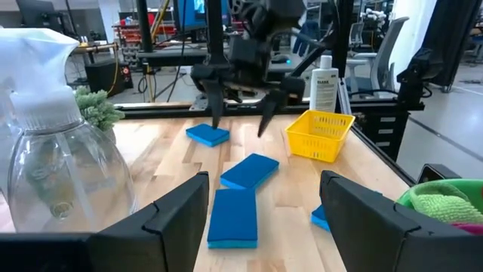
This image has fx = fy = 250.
How far left or right should I steer the arm to line up with the sponge located at (x=245, y=177)? A rough figure will do. 8 millimetres left
In this wrist-cam shot, is the green cloth located at (x=438, y=200) right of the fingers? Return a boolean. True
how far in front of the tool tip is the green cloth located at (x=438, y=200), along the approach
A rough figure will do. 34 millimetres
How far in front of the end effector tip, along its axis, is the sponge located at (x=245, y=177)? A rough figure will do. 288 millimetres
